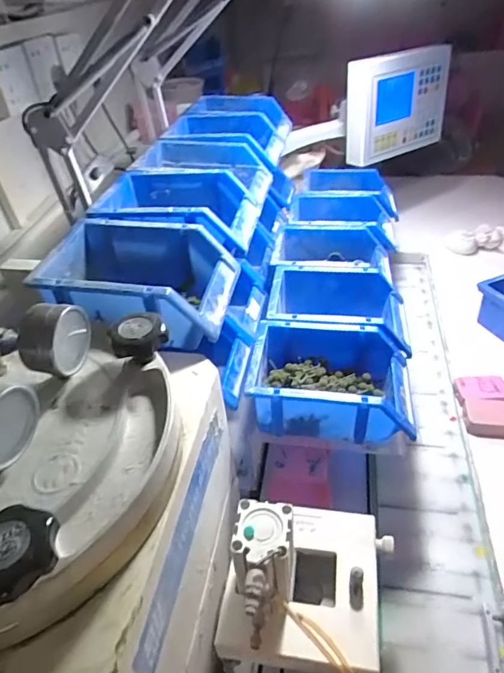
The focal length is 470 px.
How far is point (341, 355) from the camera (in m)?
0.493
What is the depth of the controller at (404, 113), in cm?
92.4
